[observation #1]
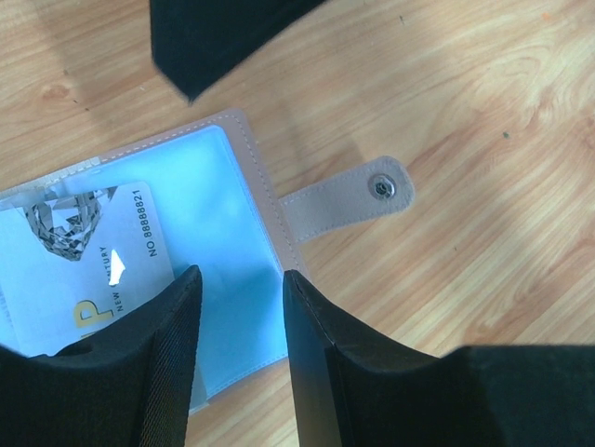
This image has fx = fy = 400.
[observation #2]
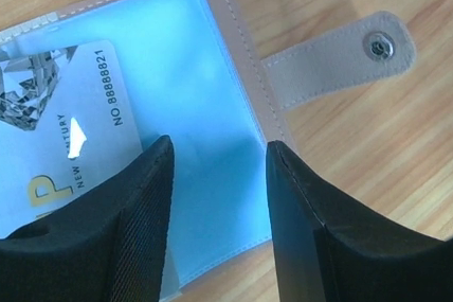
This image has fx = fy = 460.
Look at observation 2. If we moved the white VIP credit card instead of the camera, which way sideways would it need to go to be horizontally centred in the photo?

right

